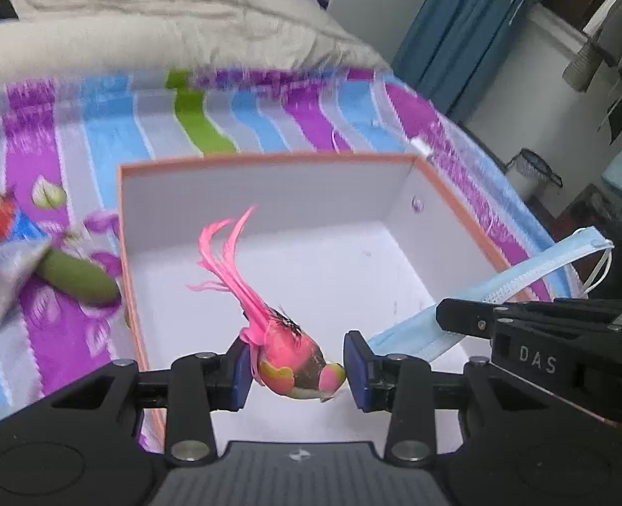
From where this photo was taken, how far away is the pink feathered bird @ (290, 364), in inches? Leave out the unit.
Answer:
5.0
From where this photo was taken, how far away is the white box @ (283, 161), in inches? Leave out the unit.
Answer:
13.9
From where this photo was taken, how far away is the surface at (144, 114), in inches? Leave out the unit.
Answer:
19.1
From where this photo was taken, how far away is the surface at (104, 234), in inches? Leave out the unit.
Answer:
14.0
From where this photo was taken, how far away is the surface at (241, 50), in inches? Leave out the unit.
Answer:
24.3
